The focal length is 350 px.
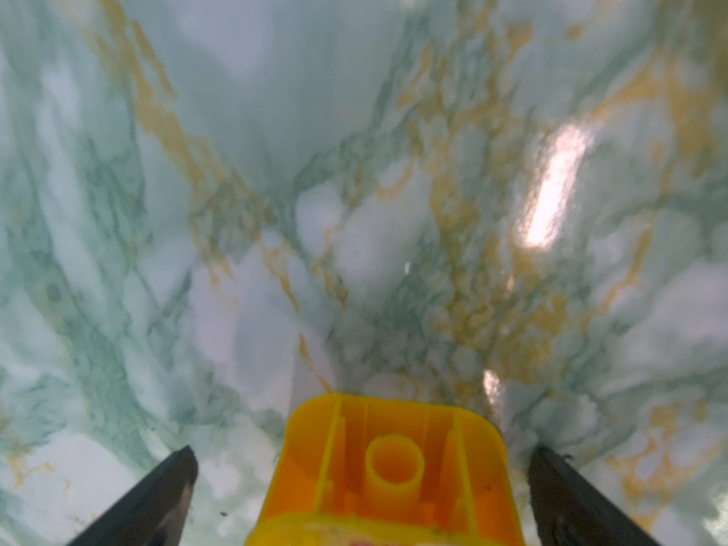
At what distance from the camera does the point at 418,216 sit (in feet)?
0.238

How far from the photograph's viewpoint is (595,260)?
0.237 ft

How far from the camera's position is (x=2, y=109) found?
72 millimetres

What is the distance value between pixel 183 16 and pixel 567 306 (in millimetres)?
93

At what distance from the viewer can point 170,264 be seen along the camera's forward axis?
8.3 cm

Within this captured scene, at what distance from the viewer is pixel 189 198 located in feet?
0.250

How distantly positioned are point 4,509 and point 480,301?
19.7cm

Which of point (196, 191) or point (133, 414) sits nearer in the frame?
point (196, 191)

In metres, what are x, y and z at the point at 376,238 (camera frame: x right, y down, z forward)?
(0.003, -0.007, 0.075)

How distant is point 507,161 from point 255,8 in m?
0.052

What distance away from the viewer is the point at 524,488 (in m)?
0.101

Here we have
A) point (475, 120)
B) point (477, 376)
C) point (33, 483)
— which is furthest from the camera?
point (33, 483)

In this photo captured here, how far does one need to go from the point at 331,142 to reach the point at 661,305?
0.249ft

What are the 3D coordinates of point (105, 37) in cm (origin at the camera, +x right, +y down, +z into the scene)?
(-4.9, -4.2, 6.5)

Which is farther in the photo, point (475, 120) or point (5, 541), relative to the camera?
point (5, 541)

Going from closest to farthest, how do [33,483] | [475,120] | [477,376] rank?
[475,120], [477,376], [33,483]

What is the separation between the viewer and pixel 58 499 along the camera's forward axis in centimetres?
13.0

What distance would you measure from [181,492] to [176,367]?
0.030 meters

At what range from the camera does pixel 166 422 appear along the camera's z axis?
106 mm

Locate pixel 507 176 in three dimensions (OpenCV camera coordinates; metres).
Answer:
(0.028, -0.017, 0.068)

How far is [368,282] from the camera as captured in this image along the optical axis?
8.0 cm

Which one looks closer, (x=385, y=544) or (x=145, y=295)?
(x=385, y=544)

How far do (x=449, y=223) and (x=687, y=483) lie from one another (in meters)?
0.095
